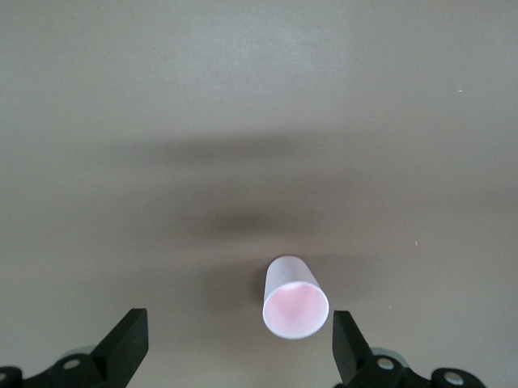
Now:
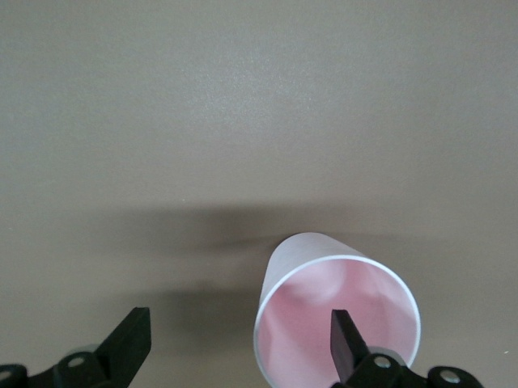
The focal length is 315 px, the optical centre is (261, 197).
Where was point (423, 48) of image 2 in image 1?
[345, 165]
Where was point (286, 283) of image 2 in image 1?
[276, 280]
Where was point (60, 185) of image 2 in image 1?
[159, 240]
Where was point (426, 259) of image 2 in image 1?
[348, 266]
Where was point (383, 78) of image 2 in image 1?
[324, 181]
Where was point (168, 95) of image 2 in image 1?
[213, 195]
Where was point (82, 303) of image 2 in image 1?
[173, 294]
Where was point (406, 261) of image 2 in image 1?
[338, 267]
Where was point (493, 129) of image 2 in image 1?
[382, 202]
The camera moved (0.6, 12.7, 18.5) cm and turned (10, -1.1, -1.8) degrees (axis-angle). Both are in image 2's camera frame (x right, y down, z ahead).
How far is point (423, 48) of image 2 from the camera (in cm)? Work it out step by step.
Match in image 1: (345, 165)
Lens distortion: small
With the camera's turn undone = (345, 165) rotated by (-10, 1.1, 1.8) degrees = (351, 223)
Shift in y = 223 - 48 = 175 px
Pixels from centre = 223 - 197 = 26 px
Depth = (focal length * move down - pixels from centre * move ahead) / shift = (315 * 12.7 - 26 * 18.5) / 175 = (4000.5 - 481) / 175 = 3519.5 / 175 = 20.1 cm
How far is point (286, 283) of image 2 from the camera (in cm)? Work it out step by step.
Match in image 1: (276, 280)
Lens distortion: small
With the camera's turn undone = (276, 280) rotated by (-10, 1.1, 1.8) degrees = (280, 343)
Shift in y = 343 - 283 = 60 px
Pixels from centre = 343 - 197 = 146 px
Depth = (focal length * move down - pixels from centre * move ahead) / shift = (315 * 12.7 - 146 * 18.5) / 60 = (4000.5 - 2701) / 60 = 1299.5 / 60 = 21.7 cm
